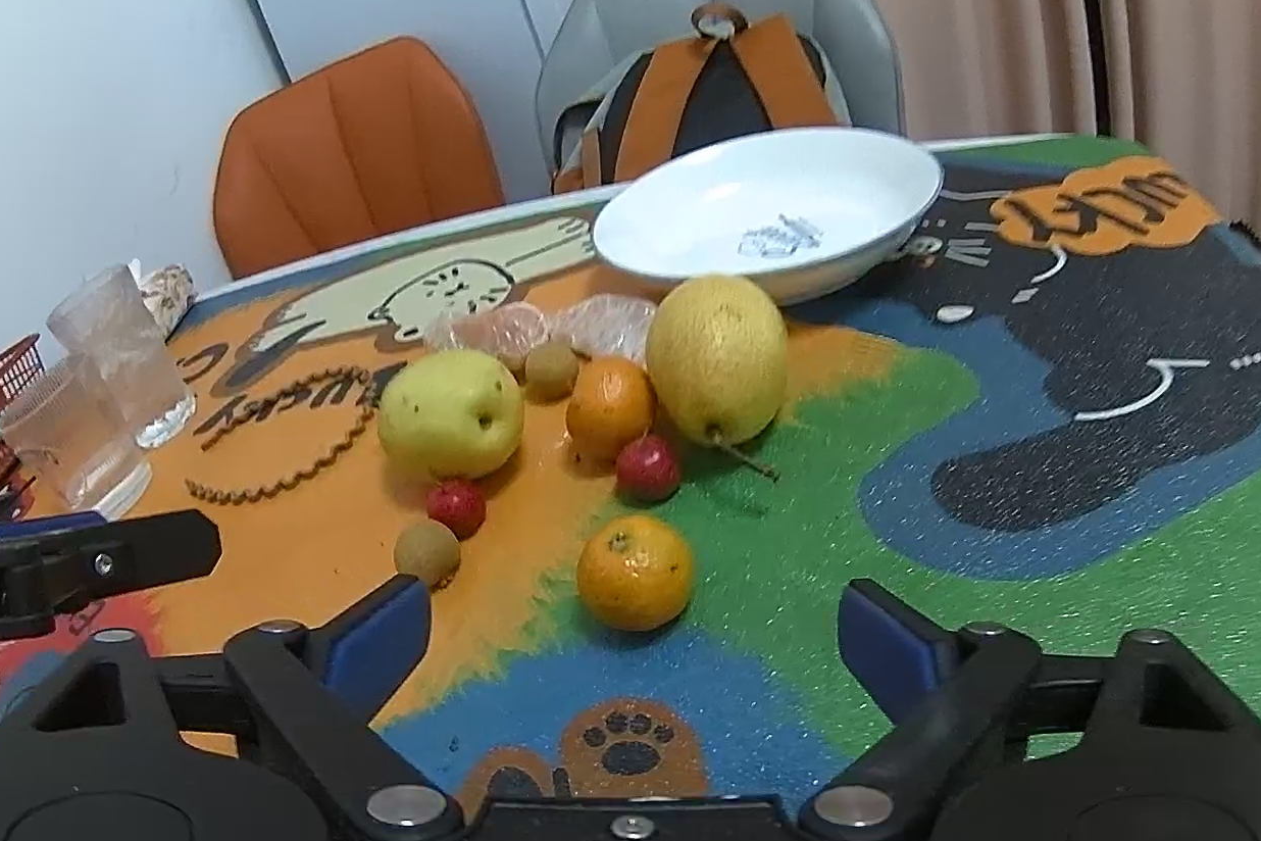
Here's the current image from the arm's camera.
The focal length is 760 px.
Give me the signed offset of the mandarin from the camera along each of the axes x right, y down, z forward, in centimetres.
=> (0.1, 5.4, 23.7)
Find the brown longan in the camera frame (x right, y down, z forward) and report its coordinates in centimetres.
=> (-8.1, 5.9, 29.0)
